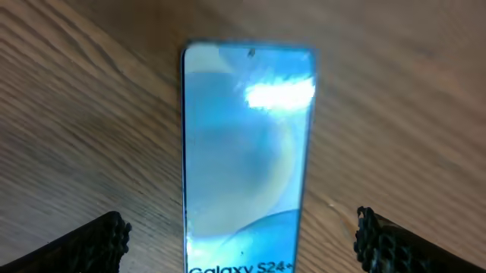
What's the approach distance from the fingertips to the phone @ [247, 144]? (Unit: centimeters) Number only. 6
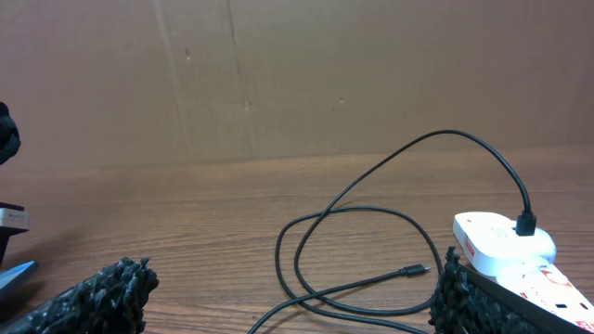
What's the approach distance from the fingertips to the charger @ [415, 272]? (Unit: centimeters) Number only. 18
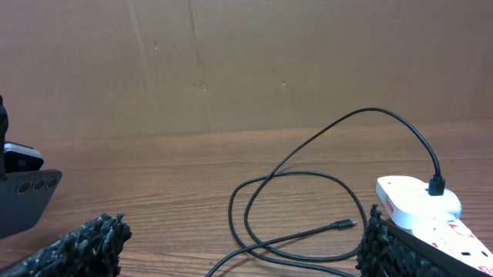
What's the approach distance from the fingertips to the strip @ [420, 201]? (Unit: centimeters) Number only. 15
